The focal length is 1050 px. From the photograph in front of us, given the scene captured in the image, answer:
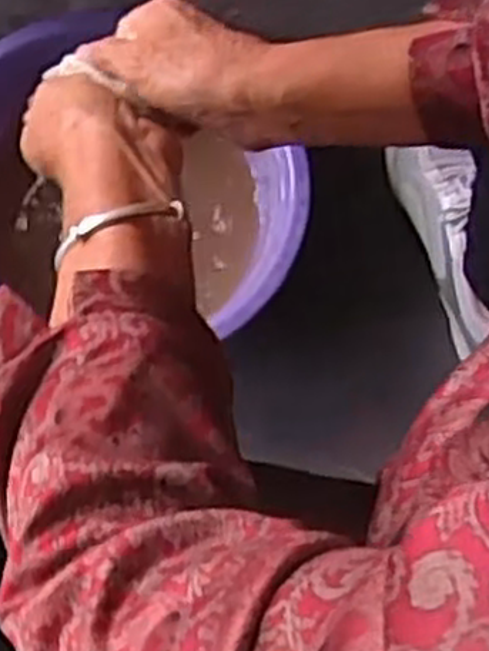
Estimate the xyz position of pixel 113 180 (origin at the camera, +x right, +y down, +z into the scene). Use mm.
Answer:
(-57, -63, 448)

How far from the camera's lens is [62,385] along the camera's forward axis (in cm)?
37.9

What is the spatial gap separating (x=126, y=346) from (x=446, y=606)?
0.218m

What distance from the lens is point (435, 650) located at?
18.2cm

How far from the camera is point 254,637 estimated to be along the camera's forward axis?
0.814 feet

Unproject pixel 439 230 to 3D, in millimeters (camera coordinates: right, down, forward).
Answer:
(153, -76, 850)

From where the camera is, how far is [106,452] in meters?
0.347

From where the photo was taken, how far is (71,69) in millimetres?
503

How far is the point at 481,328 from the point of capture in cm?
82.8

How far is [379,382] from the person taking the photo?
2.806 feet

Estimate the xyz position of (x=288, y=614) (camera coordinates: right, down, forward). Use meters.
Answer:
(0.010, 0.067, 0.249)

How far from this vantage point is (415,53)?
45.2 centimetres

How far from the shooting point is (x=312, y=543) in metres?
0.277
